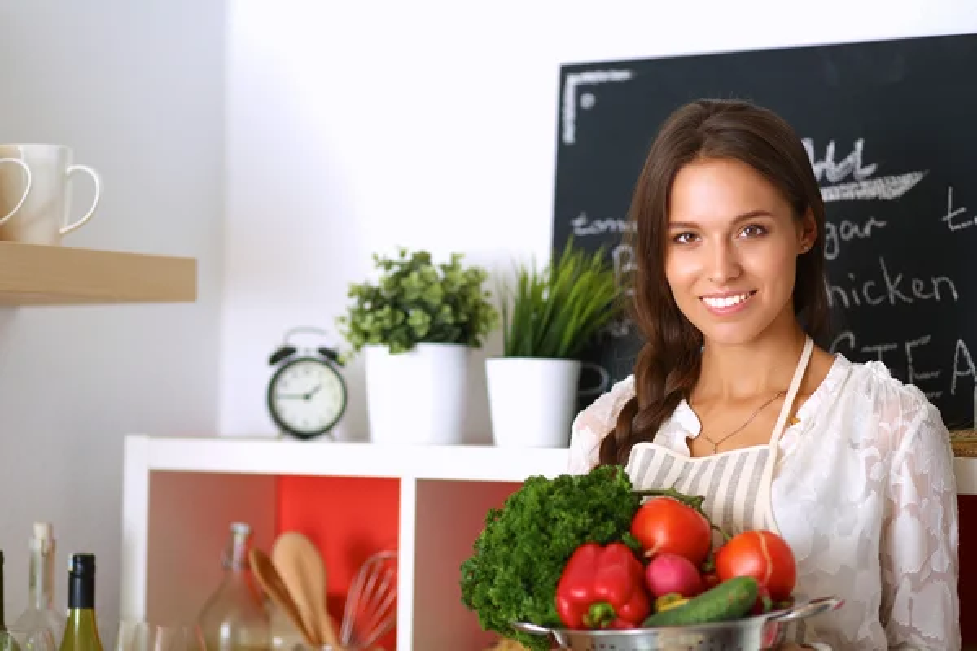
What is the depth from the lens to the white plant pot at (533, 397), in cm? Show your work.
Edges: (488, 400), (576, 400)
True size parallel to the image plane ≈ 9.8 cm
Apparent size = 576 - 488 = 88 px
Focal length ≈ 2320 px
Distance = focal length · true size / apparent size = 2320 · 9.8 / 88 = 258.4 cm
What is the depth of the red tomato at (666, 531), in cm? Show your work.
Edges: (630, 531), (711, 531)
True size parallel to the image plane ≈ 7.0 cm
Apparent size = 711 - 630 = 81 px
Distance = focal length · true size / apparent size = 2320 · 7.0 / 81 = 200.5 cm
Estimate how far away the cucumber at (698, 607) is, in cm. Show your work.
Edges: (643, 627), (754, 579)
True size parallel to the image plane ≈ 9.9 cm
Apparent size = √((754 - 643)² + (627 - 579)²) = 121 px
Distance = focal length · true size / apparent size = 2320 · 9.9 / 121 = 189.8 cm
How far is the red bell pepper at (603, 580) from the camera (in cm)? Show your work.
Edges: (554, 598), (650, 599)
True size parallel to the image plane ≈ 8.0 cm
Apparent size = √((650 - 554)² + (599 - 598)²) = 96 px
Distance = focal length · true size / apparent size = 2320 · 8.0 / 96 = 193.3 cm
